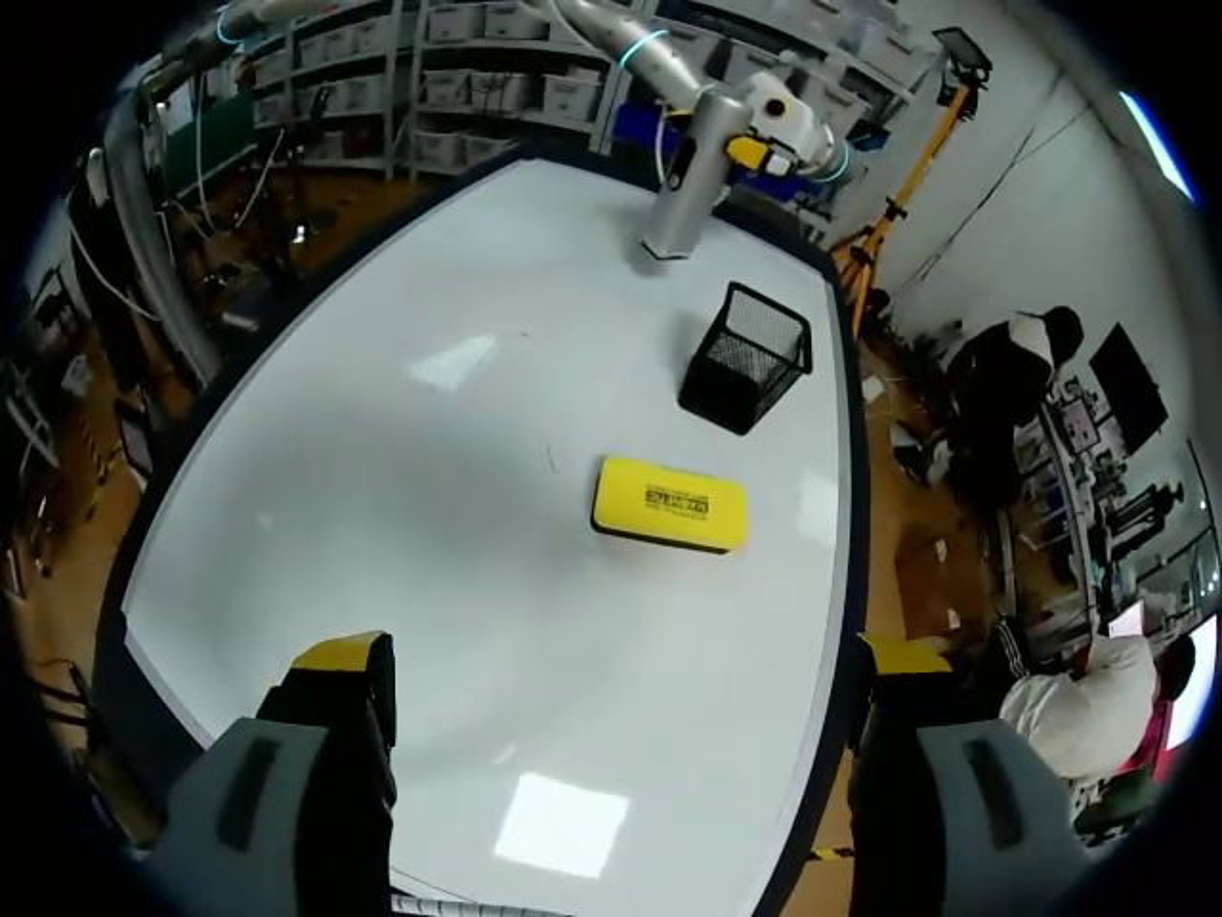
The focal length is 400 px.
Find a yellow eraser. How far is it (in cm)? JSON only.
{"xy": [646, 501], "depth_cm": 27.4}
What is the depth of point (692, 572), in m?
0.279
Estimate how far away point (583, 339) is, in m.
0.360
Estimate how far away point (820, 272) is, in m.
0.589
